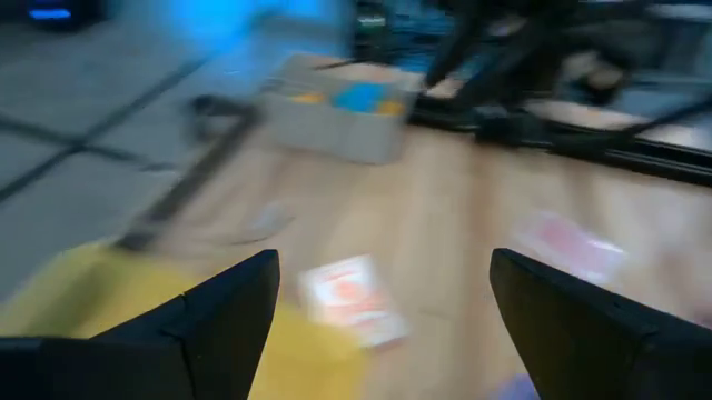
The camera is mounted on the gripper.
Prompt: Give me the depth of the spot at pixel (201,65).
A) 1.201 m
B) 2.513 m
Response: B

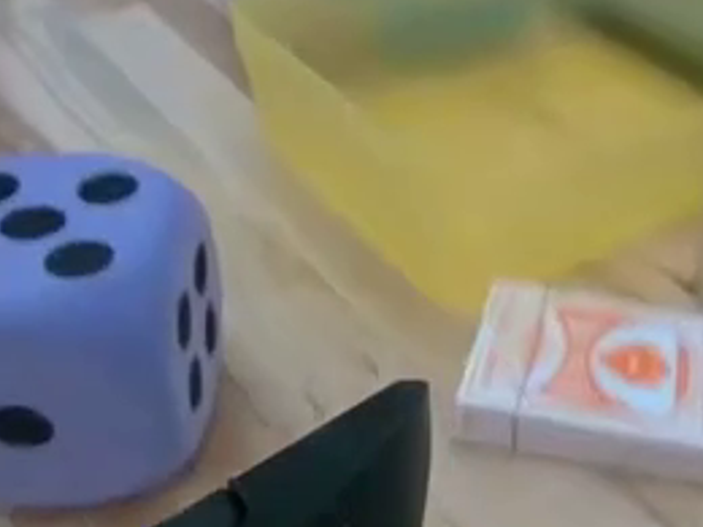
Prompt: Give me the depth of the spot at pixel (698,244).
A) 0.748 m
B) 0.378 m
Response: B

